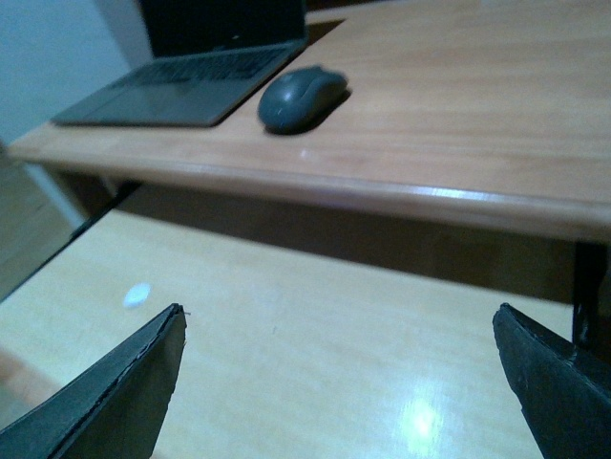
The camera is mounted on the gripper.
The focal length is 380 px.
How far off are the gripper fingertips from the desk leg at (590, 295)?
[a] 1.541 m
[b] 0.424 m
[c] 0.223 m
[d] 0.809 m
[c] 0.223 m
